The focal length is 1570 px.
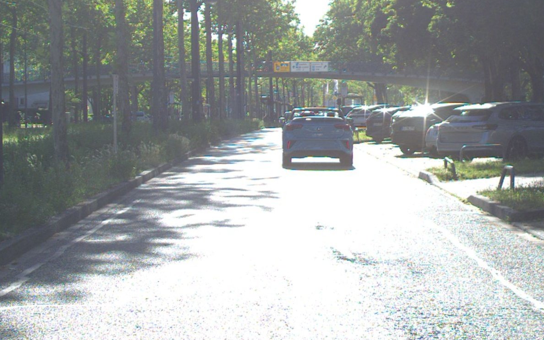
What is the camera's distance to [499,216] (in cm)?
2203

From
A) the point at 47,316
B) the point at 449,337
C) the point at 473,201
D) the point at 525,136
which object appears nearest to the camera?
the point at 449,337

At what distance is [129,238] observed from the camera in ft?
59.8

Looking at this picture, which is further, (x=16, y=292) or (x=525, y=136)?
(x=525, y=136)

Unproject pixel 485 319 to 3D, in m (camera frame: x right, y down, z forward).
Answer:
(1.58, 1.10, 11.62)

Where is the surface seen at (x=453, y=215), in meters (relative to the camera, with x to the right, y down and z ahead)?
(2.58, 0.64, 22.36)

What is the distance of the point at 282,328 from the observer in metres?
11.1

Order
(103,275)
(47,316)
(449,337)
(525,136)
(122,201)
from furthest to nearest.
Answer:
(525,136), (122,201), (103,275), (47,316), (449,337)

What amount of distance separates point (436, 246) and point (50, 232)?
4.24 m

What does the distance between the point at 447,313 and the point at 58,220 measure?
6991 mm

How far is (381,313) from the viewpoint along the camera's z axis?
463 inches

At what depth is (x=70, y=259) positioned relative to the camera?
15.6 metres

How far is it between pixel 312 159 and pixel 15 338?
28.5m

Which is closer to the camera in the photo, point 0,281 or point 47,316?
point 47,316

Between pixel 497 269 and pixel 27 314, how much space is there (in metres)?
5.27

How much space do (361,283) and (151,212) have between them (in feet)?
29.6

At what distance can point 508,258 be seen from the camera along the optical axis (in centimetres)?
1620

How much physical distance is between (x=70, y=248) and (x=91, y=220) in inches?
128

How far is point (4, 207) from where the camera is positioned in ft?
59.1

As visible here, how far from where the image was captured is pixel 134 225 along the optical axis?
1986cm

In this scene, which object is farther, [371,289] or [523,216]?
[523,216]

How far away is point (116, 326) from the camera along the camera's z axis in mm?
11045

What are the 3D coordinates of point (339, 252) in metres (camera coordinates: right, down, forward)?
(0.71, 0.86, 16.61)
